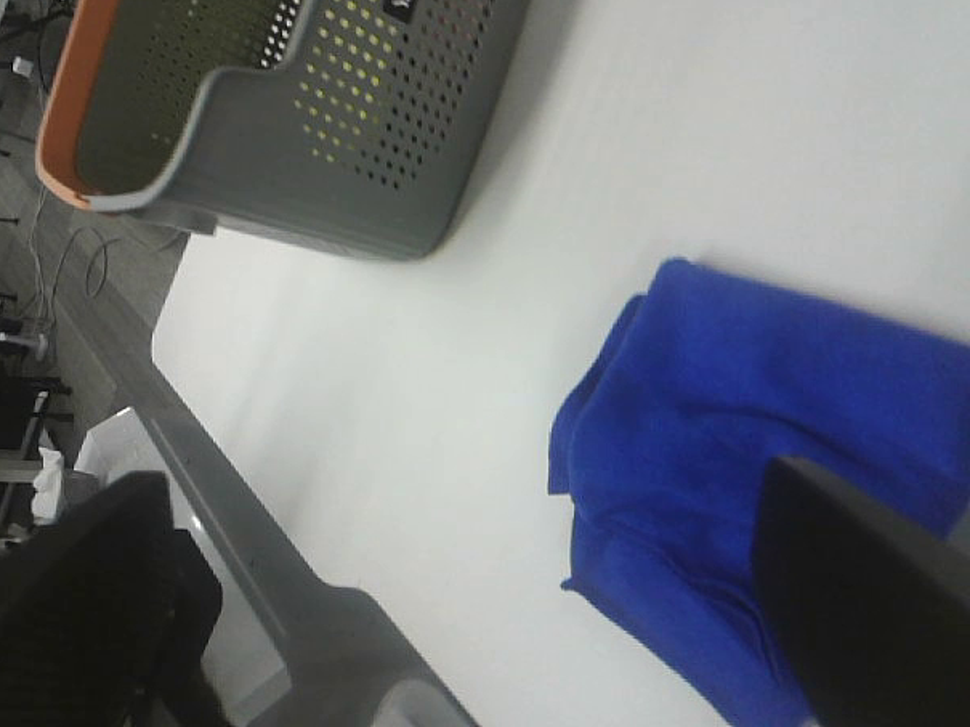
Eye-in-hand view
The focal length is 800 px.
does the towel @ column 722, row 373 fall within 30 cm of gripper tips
yes
